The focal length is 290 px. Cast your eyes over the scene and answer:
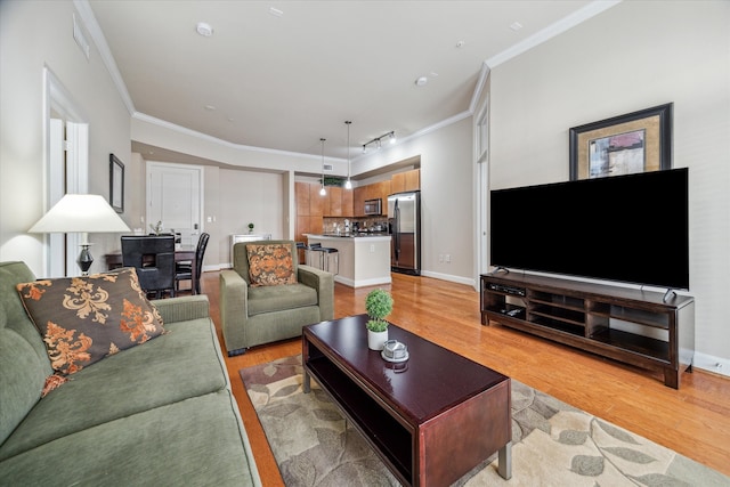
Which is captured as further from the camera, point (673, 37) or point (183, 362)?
point (673, 37)

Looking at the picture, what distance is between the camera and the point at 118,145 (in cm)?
388

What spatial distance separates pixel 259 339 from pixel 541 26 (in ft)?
12.8

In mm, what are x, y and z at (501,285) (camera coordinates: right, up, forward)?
(1356, -420, 2914)

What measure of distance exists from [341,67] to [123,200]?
11.7 ft

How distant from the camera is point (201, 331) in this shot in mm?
1685

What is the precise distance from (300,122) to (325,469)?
202 inches

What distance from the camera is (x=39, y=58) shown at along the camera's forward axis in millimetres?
1868

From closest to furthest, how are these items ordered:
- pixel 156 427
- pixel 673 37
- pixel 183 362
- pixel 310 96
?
pixel 156 427 < pixel 183 362 < pixel 673 37 < pixel 310 96

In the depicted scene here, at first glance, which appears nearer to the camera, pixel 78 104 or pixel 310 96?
pixel 78 104

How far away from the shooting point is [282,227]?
788 cm

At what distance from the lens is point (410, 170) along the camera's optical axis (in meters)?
6.86

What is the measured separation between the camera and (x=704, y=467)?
1.27 meters

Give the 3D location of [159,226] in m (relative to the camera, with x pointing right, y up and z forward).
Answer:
(-3.01, 0.25, 4.28)

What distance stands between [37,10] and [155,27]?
1104 millimetres

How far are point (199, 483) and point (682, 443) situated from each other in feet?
6.90

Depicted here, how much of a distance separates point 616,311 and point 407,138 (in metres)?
4.87

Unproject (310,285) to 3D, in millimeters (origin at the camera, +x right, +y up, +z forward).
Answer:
(-528, -412, 2857)

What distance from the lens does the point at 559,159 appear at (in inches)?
112

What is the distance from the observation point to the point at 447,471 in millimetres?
1013

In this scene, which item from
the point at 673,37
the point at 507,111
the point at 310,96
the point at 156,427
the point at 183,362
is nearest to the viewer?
the point at 156,427

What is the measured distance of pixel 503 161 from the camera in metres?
3.31

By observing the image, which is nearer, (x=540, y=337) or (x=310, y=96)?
(x=540, y=337)
